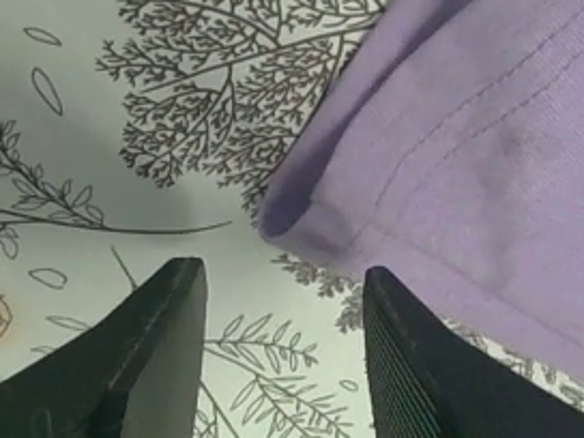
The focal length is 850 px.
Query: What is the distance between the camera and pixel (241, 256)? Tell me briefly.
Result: The z-distance from the camera to pixel (241, 256) is 164 mm.
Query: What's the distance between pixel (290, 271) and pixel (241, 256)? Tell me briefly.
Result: Going straight from pixel (290, 271) to pixel (241, 256) covers 11 mm.
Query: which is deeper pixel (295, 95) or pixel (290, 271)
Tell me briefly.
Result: Between pixel (290, 271) and pixel (295, 95), the one that lies farther from the camera is pixel (290, 271).
